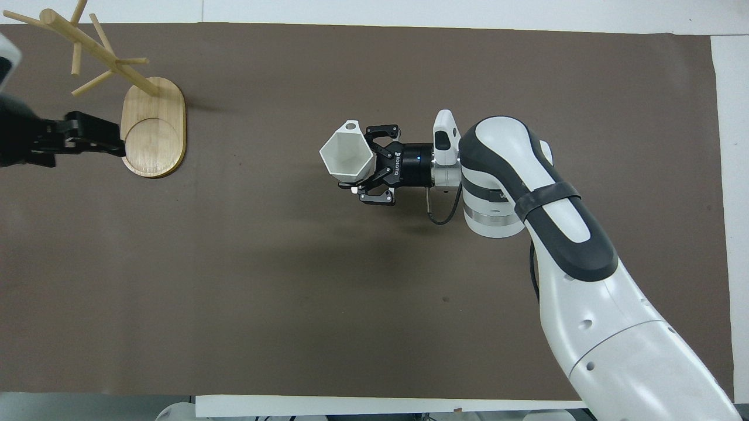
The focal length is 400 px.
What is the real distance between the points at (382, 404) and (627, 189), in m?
0.688
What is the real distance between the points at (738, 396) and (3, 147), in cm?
125.4
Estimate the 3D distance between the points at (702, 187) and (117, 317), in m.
1.261
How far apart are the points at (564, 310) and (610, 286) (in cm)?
4.8
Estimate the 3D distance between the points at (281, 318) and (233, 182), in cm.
30.7
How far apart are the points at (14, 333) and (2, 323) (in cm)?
3.5
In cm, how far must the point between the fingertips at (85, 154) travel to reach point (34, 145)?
9.3
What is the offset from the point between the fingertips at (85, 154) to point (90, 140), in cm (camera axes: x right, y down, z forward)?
6.5, -0.3, -8.2
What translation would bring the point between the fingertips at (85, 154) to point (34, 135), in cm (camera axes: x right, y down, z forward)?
3.5, -0.2, -11.6
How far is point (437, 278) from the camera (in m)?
0.843
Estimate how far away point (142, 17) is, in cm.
88.8
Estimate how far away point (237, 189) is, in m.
0.855
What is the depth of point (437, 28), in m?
0.884
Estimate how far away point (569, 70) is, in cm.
88.1
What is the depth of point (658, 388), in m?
0.331
